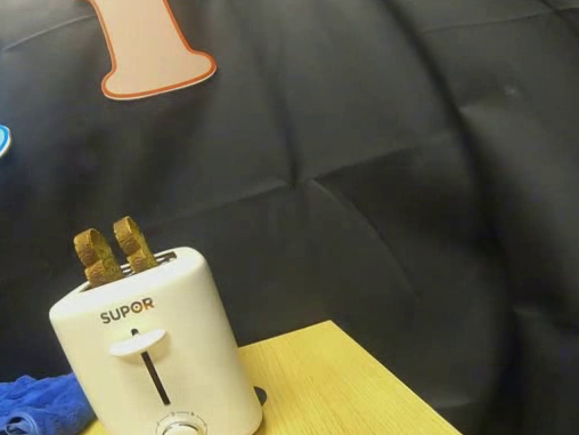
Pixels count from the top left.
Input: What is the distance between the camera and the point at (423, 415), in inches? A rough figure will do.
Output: The point at (423, 415) sits about 9 inches away.
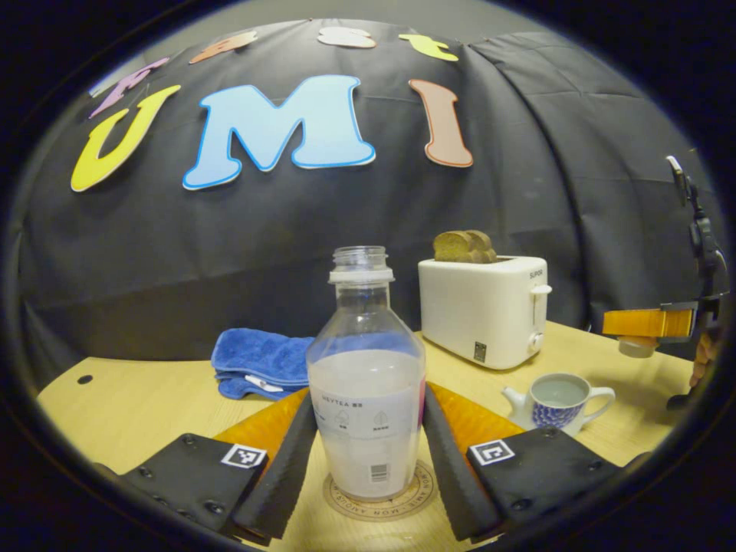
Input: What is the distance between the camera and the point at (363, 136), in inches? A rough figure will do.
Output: The point at (363, 136) sits about 17 inches away.
